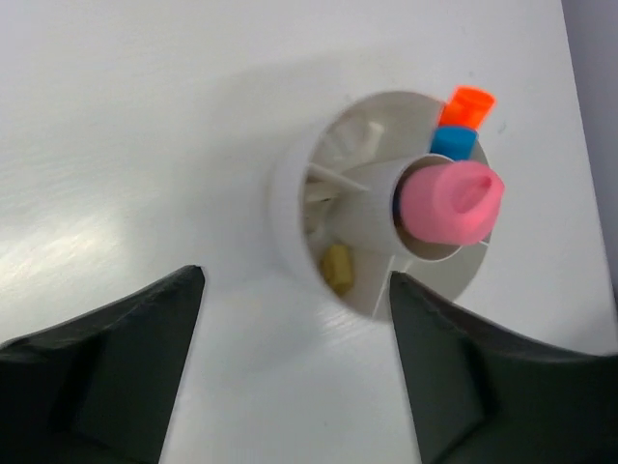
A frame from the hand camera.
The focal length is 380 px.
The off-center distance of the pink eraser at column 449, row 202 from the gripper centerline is 72mm to the right.
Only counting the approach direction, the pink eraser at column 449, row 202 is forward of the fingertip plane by 43mm.
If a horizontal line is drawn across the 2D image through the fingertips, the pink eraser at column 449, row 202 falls above it.
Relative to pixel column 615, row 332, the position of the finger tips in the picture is higher.
